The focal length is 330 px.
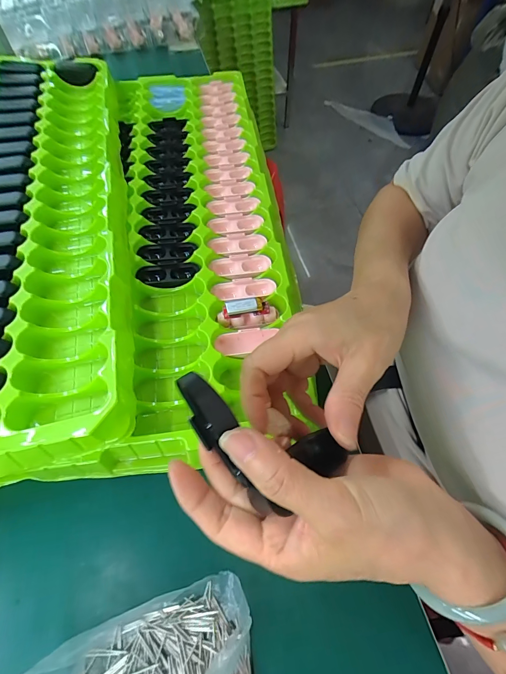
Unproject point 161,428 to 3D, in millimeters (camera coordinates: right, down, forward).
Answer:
(-77, 77, 283)

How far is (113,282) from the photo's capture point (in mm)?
300

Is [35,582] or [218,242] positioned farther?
[218,242]

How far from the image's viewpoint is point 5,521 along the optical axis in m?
0.25

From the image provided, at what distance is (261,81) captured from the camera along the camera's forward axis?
4.765ft

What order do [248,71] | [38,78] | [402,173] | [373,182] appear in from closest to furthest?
[402,173] < [38,78] < [248,71] < [373,182]

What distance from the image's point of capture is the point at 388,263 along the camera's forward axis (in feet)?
0.83

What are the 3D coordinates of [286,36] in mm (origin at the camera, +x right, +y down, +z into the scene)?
(160, -1424, 1586)

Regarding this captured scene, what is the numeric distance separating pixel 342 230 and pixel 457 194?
1.27 meters

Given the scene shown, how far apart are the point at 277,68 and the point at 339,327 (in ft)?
6.43

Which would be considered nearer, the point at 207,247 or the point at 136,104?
the point at 207,247

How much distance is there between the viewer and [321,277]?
53.38 inches

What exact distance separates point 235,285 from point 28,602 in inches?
11.44

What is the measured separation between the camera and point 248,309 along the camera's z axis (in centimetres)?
31.4

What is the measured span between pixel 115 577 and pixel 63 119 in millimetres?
532

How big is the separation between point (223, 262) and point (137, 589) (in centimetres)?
28.7

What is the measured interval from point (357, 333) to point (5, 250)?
332 mm

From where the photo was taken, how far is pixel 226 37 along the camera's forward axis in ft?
4.28

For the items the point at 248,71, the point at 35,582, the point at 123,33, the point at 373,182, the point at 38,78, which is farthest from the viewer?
the point at 373,182

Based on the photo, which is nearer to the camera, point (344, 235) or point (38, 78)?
point (38, 78)

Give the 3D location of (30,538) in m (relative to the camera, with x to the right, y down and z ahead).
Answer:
(-0.163, 0.148, 0.245)

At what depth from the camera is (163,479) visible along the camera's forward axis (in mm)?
262

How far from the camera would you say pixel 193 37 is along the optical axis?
0.64 metres
